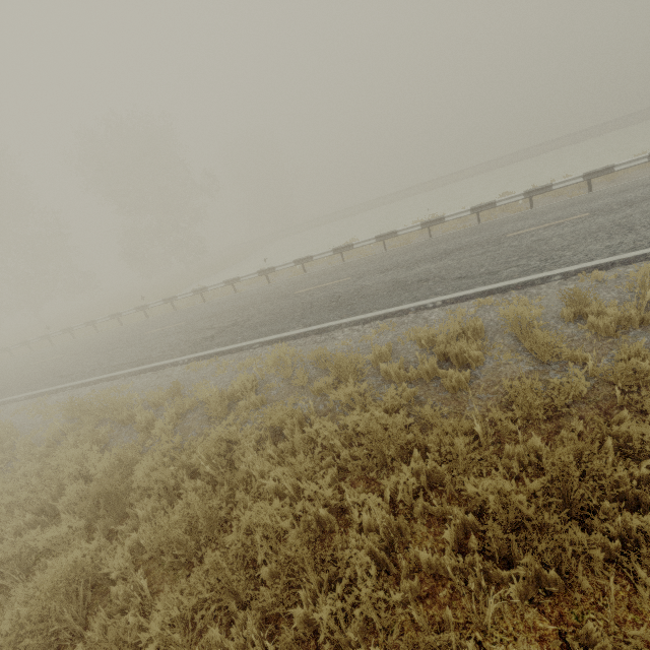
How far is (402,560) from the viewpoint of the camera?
2.92 metres

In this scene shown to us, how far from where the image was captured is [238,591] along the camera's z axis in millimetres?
3207

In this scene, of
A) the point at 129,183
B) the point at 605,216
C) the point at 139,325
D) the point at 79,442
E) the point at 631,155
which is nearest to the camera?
the point at 79,442

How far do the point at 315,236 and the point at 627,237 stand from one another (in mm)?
32268

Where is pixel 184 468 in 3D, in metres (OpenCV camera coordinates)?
(-2.23, 2.28, 5.16)

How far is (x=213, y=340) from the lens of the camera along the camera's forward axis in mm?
10438

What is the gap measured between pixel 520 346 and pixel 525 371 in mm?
688

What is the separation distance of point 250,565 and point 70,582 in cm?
220

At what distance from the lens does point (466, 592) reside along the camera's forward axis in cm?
280

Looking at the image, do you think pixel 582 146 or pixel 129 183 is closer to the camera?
pixel 129 183

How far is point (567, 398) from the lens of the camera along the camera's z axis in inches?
166

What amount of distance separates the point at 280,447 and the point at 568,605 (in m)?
3.50

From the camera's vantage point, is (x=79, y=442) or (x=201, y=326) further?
(x=201, y=326)

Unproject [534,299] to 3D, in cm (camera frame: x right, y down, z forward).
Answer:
(429, -53, 664)

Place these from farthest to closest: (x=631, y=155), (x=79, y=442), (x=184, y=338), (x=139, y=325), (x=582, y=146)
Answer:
(x=582, y=146)
(x=631, y=155)
(x=139, y=325)
(x=184, y=338)
(x=79, y=442)

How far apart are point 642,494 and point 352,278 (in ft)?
31.1

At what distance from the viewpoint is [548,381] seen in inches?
177

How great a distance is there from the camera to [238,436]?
566 cm

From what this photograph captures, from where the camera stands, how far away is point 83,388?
10.9 meters

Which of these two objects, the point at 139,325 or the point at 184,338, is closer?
the point at 184,338

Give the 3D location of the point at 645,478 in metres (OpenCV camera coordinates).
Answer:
(2.96, 1.42, 3.00)
